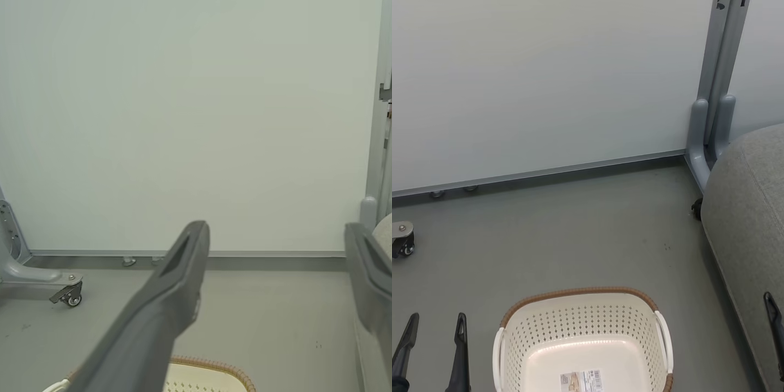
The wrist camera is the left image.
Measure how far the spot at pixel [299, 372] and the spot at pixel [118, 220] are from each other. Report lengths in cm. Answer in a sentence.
Taking depth into account, the spot at pixel [299, 372] and the spot at pixel [118, 220] are 58.8 centimetres apart.
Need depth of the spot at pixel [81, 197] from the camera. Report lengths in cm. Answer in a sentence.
The spot at pixel [81, 197] has a depth from the camera of 95.0 centimetres.
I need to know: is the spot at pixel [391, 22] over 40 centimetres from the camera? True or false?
True
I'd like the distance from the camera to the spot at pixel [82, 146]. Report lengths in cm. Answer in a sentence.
The range from the camera to the spot at pixel [82, 146] is 88.9 centimetres.
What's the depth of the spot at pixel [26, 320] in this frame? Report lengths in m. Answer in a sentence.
The depth of the spot at pixel [26, 320] is 0.909 metres.
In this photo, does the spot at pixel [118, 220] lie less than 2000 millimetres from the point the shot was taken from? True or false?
True
